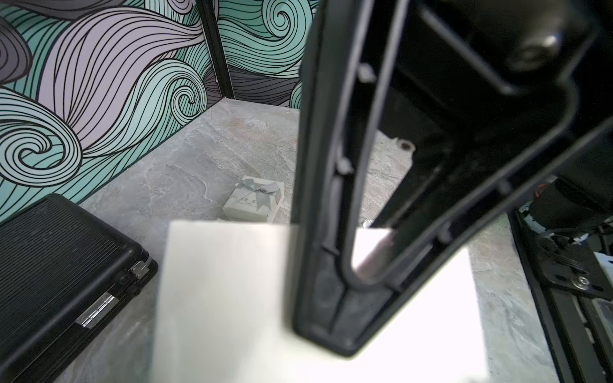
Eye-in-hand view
The camera sees the spot at pixel column 95, row 348 at a depth of 9.5 inches.
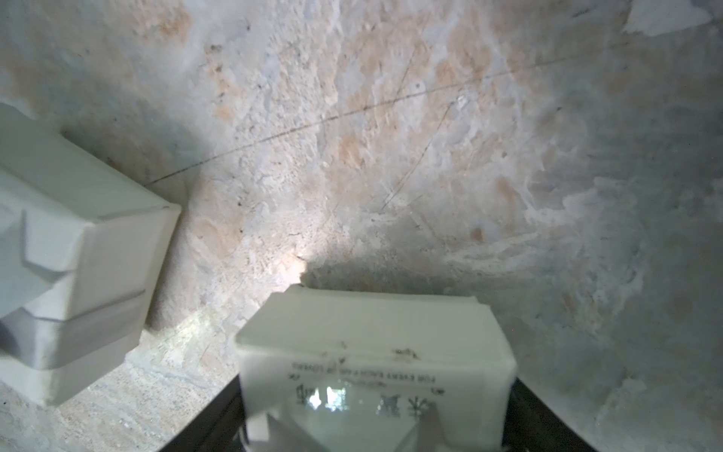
The camera sees the spot at pixel column 235, row 64 at a depth of 3.7 inches.
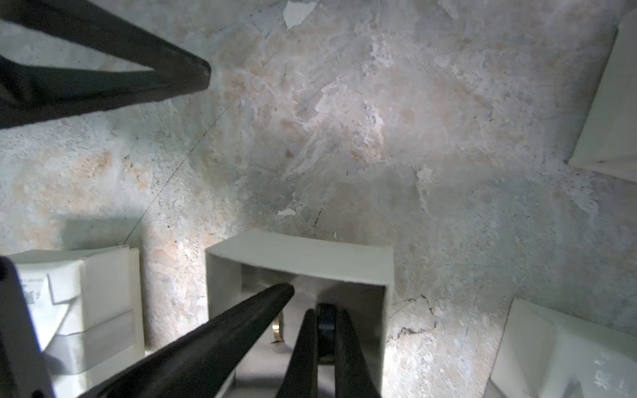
The camera sees the spot at pixel column 167, row 331 at a depth of 5.8 inches.
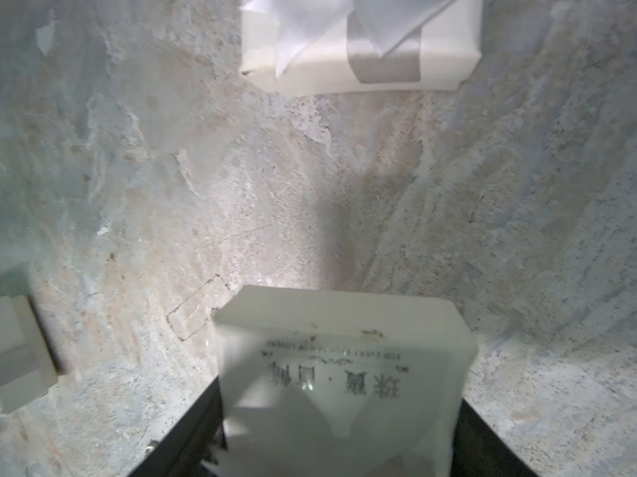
The camera sees the spot at pixel column 534, row 107 at a depth of 3.8 inches.
